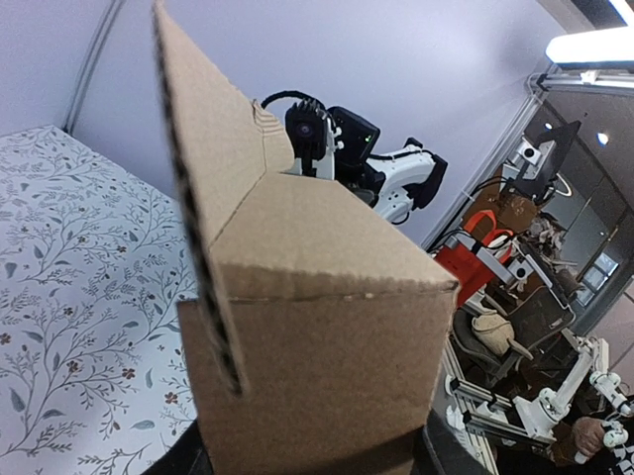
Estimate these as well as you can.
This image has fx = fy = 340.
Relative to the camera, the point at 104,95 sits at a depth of 73.8 centimeters.
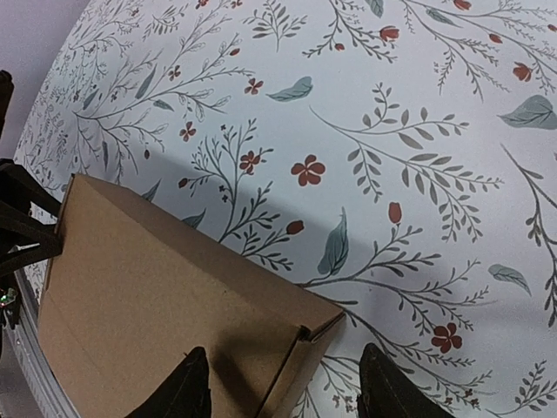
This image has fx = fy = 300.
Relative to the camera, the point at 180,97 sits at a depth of 20.1 centimeters.
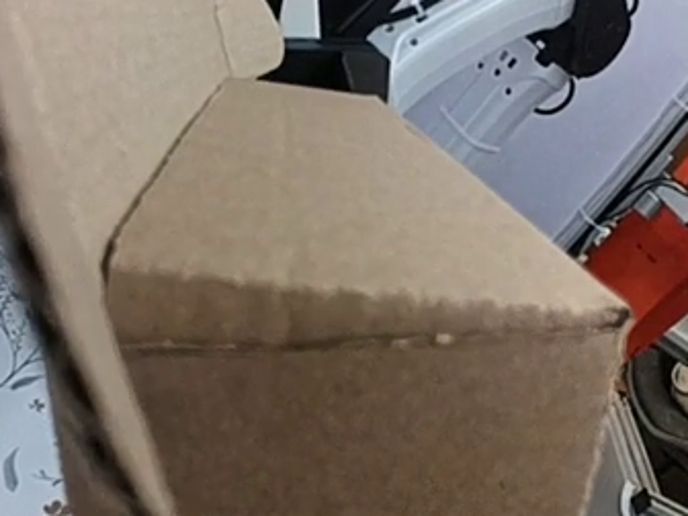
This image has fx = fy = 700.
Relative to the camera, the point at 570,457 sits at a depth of 6.5 centimeters.
